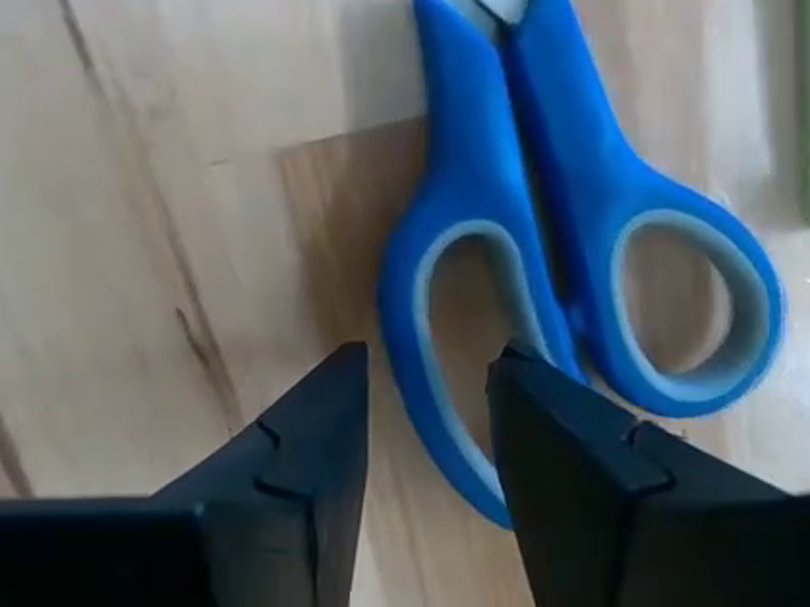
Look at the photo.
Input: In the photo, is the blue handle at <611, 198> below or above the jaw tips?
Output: Above.
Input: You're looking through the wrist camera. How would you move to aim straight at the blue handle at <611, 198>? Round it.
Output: 3 cm to the right, then 3 cm up.
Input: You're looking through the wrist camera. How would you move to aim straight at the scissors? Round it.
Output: 1 cm to the right, then 5 cm up.
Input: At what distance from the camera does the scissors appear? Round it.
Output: Approx. 11 cm.
